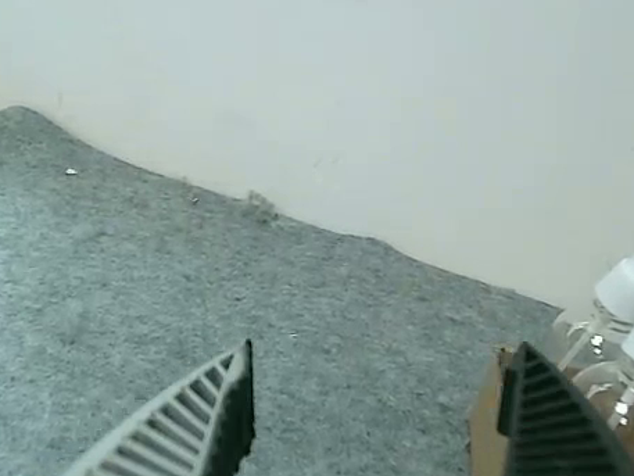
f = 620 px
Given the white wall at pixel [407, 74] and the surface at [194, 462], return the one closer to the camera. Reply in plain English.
In the comparison between the white wall at pixel [407, 74] and the surface at [194, 462], the closer to the camera is the surface at [194, 462].
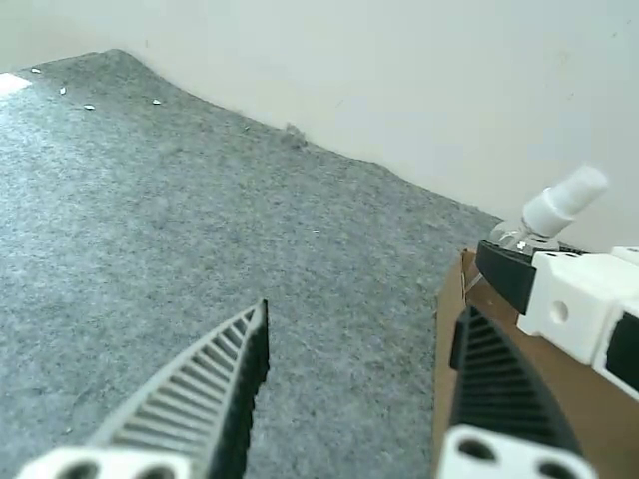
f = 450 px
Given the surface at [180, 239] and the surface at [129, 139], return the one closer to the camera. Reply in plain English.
In the comparison between the surface at [180, 239] and the surface at [129, 139], the closer to the camera is the surface at [180, 239].
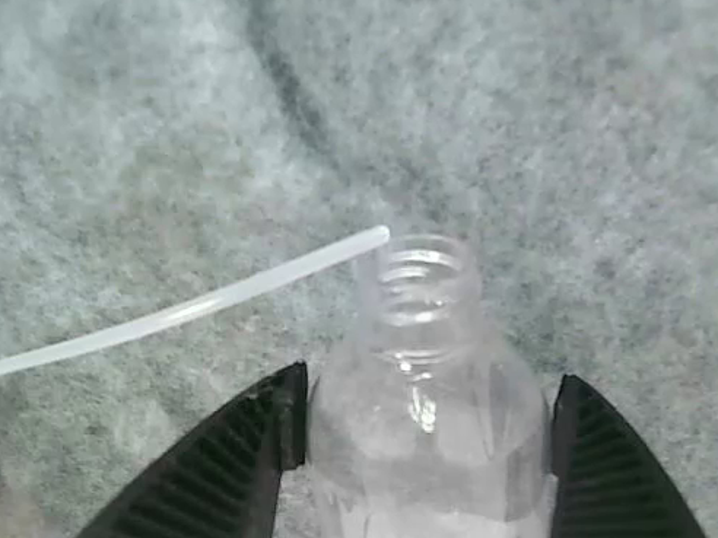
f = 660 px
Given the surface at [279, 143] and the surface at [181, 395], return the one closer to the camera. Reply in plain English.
In the comparison between the surface at [279, 143] and the surface at [181, 395], the closer to the camera is the surface at [279, 143].
